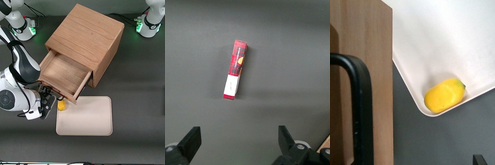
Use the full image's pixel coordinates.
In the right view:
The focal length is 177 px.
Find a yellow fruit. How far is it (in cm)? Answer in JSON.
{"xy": [444, 95], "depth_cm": 31.5}
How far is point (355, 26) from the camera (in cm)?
15.2
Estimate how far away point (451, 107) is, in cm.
34.9
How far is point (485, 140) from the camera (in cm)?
35.3
